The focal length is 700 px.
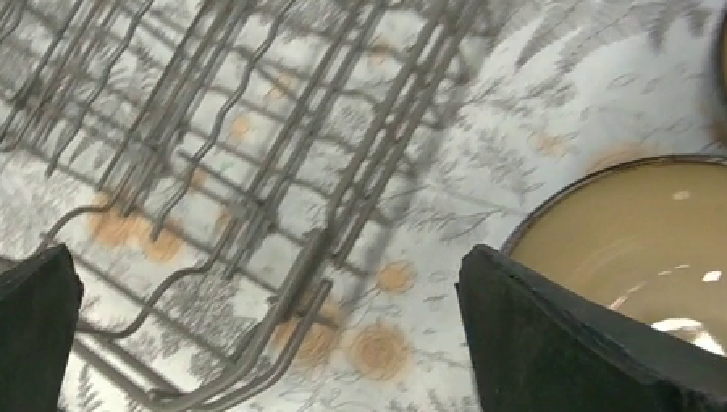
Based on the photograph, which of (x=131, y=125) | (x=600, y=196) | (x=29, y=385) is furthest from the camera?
(x=131, y=125)

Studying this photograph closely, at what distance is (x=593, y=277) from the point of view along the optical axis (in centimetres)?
26.8

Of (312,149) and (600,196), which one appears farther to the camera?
(312,149)

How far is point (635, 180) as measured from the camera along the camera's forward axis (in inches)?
9.76

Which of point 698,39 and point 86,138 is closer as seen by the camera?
point 698,39

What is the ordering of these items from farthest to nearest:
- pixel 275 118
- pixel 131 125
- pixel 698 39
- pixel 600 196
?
pixel 131 125 > pixel 275 118 > pixel 698 39 > pixel 600 196

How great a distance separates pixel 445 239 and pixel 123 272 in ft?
0.632

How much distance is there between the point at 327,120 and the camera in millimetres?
401

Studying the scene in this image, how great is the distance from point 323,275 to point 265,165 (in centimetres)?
7.1

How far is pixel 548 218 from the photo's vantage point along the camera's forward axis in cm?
25.3

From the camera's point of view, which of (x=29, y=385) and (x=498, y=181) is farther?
(x=498, y=181)

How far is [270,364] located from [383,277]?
2.98 inches

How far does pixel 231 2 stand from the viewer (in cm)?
44.1

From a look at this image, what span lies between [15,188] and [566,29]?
36.0 cm

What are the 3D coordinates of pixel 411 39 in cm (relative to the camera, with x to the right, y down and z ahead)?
(2.6, -9.5, 40.0)

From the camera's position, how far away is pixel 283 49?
42.2 centimetres

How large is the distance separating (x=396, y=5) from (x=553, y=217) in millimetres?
200

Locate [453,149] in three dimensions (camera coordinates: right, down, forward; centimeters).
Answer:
(4.6, -3.0, 37.6)

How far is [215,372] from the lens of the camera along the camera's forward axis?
0.378 metres

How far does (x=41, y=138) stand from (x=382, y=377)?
0.931ft

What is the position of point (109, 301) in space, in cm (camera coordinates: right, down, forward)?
(-15.4, 5.8, 40.8)

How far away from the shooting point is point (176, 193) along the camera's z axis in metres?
0.415

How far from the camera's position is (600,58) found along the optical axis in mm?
368
